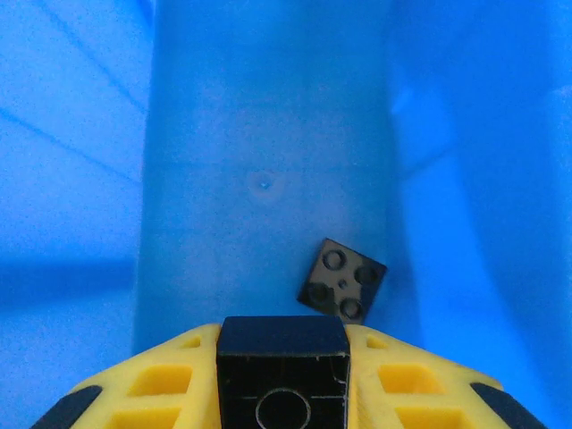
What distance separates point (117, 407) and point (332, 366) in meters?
0.044

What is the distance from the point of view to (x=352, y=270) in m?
0.158

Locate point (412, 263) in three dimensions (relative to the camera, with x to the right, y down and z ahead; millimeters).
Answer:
(55, 20, 147)

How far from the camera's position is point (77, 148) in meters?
0.125

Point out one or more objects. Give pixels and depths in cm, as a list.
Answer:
- black lego [282,389]: 7.8 cm

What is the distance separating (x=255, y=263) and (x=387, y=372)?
112 mm

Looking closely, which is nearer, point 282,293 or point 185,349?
point 185,349

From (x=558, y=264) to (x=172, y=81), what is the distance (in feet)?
0.599

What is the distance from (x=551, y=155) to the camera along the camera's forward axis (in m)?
0.078

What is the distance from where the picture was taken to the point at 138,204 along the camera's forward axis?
0.173 metres

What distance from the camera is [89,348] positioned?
0.438ft

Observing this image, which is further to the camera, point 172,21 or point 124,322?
point 172,21

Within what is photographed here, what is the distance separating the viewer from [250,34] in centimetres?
19.1

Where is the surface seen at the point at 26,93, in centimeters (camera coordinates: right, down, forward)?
(-7.4, -3.6, 10.1)

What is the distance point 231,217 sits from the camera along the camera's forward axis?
0.587ft

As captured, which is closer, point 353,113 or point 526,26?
point 526,26

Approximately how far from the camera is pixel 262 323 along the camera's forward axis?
8.6 cm

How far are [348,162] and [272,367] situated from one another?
128 millimetres
